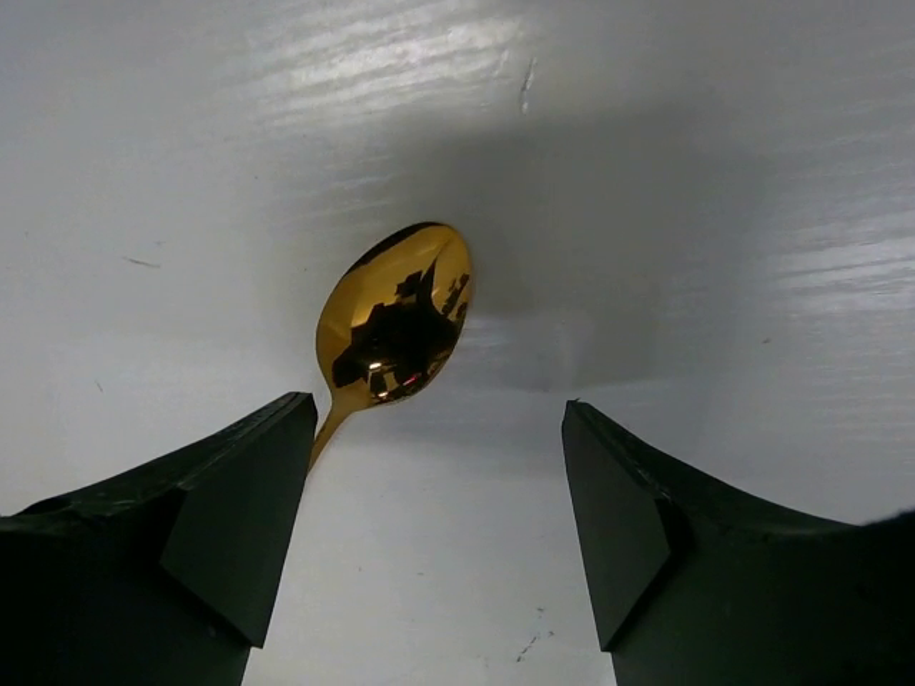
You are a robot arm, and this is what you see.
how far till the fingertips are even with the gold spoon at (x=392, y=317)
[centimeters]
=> 1.4 centimeters
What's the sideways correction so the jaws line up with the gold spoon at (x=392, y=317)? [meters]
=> left 0.010 meters
